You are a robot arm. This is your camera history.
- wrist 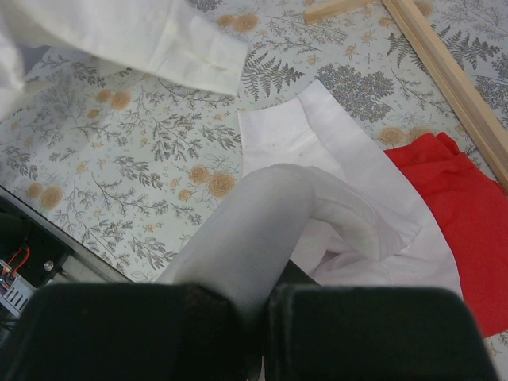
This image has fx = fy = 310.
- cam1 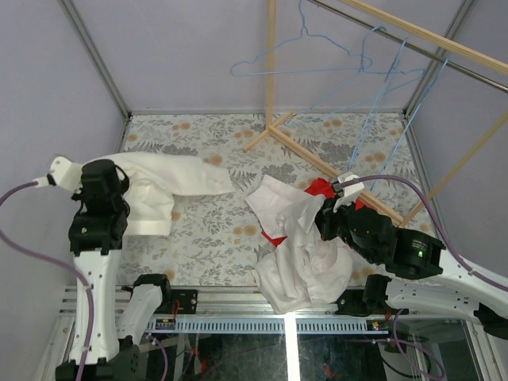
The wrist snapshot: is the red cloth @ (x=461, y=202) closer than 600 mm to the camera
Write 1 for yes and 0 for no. 1
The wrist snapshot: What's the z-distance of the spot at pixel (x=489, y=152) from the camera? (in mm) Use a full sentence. The estimated depth of the spot at pixel (x=489, y=152) from the camera is 386 mm.
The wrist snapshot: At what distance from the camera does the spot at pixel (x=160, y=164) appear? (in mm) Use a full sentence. Seen from the camera, the spot at pixel (x=160, y=164) lies at a depth of 489 mm.
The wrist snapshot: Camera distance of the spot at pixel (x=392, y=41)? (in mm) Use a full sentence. Measured from the camera, the spot at pixel (x=392, y=41) is 489 mm away.
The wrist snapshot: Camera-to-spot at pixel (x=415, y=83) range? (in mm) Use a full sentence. The spot at pixel (x=415, y=83) lies at roughly 456 mm from the camera.
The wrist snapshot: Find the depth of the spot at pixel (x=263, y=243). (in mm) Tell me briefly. The depth of the spot at pixel (x=263, y=243) is 77 mm.
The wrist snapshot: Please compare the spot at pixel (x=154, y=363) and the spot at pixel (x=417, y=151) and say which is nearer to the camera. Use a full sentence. Comparing the spot at pixel (x=154, y=363) with the spot at pixel (x=417, y=151), the nearer to the camera is the spot at pixel (x=154, y=363).
